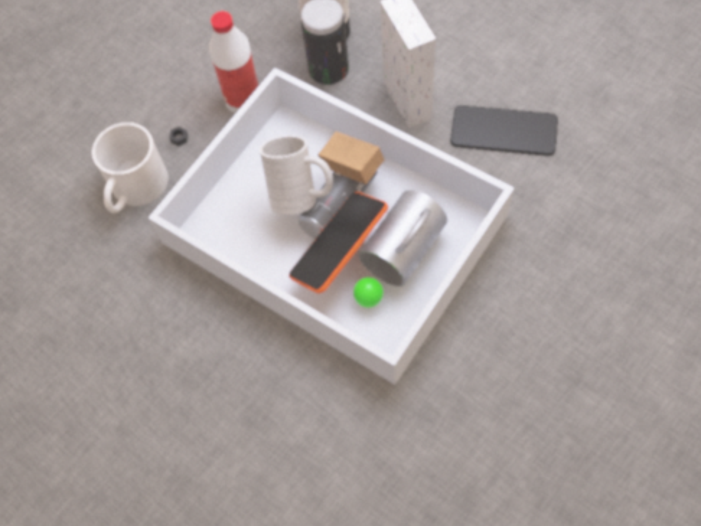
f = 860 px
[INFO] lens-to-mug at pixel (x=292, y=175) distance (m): 1.14
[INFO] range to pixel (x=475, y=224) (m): 1.23
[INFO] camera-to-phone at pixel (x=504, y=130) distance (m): 1.29
